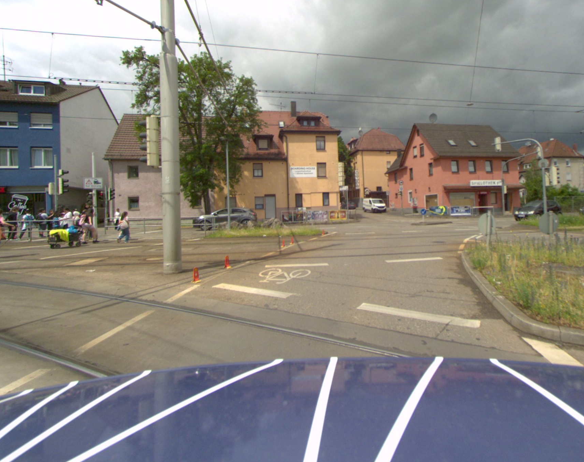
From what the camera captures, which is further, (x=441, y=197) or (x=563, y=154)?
(x=563, y=154)

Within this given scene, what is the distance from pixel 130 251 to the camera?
490 inches

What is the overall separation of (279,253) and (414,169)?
31.0 meters

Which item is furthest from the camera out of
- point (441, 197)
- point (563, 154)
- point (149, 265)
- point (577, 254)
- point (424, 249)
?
point (563, 154)

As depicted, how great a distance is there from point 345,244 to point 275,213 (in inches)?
712

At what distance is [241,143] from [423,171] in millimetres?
21700

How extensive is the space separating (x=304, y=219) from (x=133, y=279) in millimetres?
18836

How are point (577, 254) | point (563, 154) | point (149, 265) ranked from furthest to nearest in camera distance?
point (563, 154), point (149, 265), point (577, 254)

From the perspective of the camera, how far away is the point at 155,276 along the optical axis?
7.73 meters

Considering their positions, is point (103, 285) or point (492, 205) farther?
point (492, 205)

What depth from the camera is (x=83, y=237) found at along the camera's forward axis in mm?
14135

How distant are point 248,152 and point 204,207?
20.4 feet

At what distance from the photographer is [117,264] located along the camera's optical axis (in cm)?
967

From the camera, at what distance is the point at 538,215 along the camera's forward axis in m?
20.5

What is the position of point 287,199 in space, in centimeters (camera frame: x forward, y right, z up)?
(2906, -22, 294)

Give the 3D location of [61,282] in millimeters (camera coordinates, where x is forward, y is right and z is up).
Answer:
(7550, -4805, -1057)

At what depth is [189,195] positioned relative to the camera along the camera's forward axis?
78.1 ft

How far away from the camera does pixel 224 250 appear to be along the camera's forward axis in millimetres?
11709

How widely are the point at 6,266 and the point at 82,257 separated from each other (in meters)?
1.67

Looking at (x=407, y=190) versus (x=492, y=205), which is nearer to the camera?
(x=492, y=205)

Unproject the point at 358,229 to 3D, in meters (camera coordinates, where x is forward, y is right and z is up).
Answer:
(18.99, 4.27, 0.10)

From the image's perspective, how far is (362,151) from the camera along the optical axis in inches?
2163

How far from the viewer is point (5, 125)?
88.5 feet
